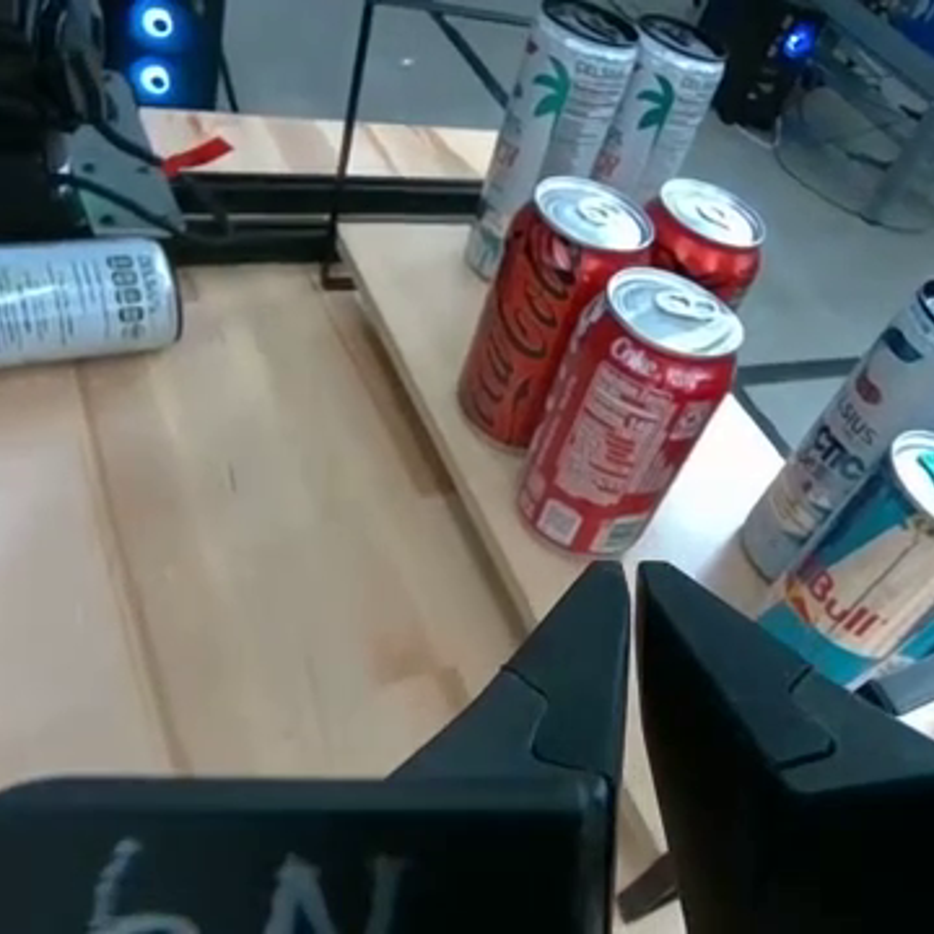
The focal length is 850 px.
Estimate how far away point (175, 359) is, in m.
0.46
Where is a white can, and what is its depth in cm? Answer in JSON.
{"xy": [579, 47], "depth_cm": 41.9}
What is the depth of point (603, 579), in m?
0.10
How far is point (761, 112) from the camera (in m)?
3.34
